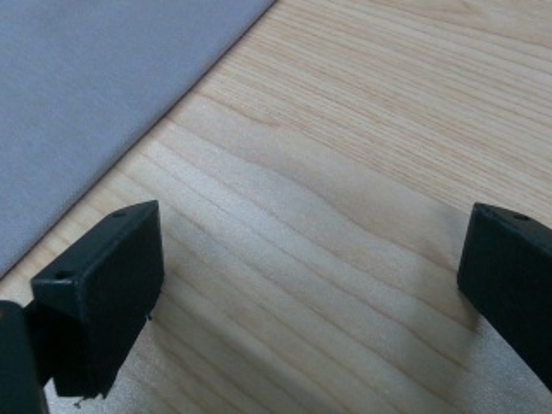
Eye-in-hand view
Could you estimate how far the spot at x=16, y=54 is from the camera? Approximately 14.3 centimeters.
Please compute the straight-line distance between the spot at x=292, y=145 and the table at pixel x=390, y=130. Approximately 3.4 centimeters.
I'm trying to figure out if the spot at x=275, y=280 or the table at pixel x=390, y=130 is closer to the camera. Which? The spot at x=275, y=280.
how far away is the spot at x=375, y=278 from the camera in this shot Approximately 10.3 centimeters.
